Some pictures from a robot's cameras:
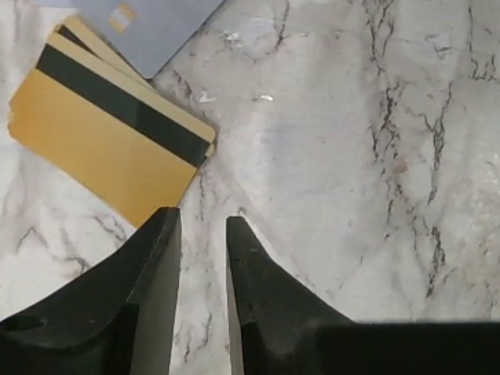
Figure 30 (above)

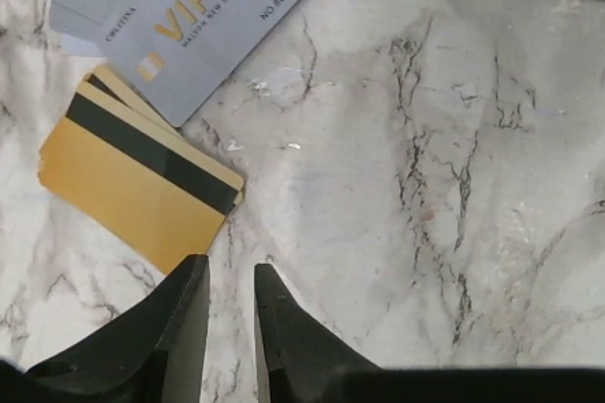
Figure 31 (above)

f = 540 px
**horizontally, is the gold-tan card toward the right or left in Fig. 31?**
Left

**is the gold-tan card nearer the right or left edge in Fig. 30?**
Left

